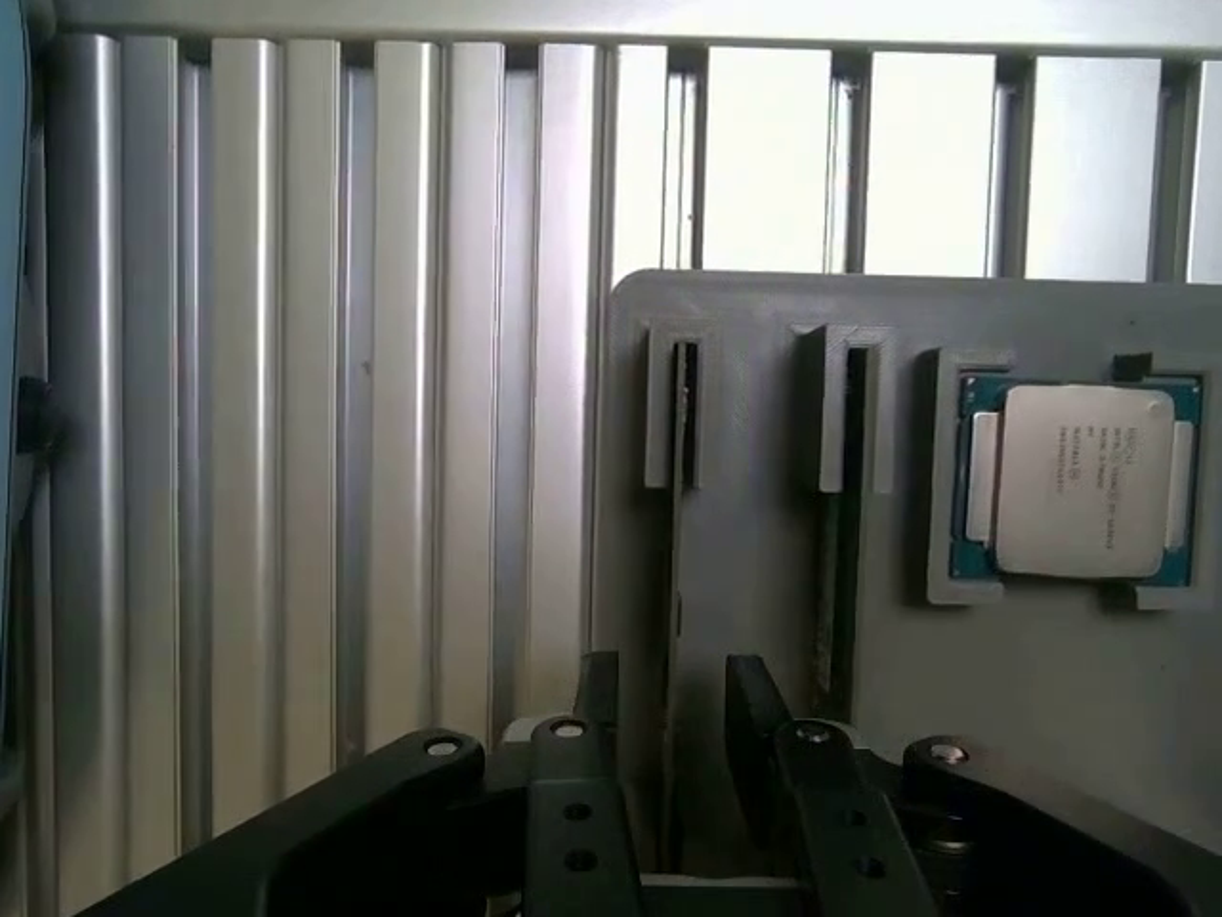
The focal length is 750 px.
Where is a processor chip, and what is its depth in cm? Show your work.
Position in the image: (1083, 488)
Edge pixels: (1081, 578), (1087, 387)
Apparent size = sqrt((1087 - 1081)^2 + (578 - 387)^2) = 191 px
Actual size: about 4.2 cm
Depth = focal length * actual size / apparent size = 750 * 4.2 / 191 = 16.5 cm
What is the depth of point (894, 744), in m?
0.18
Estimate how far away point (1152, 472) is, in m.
0.16
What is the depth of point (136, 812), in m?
0.19
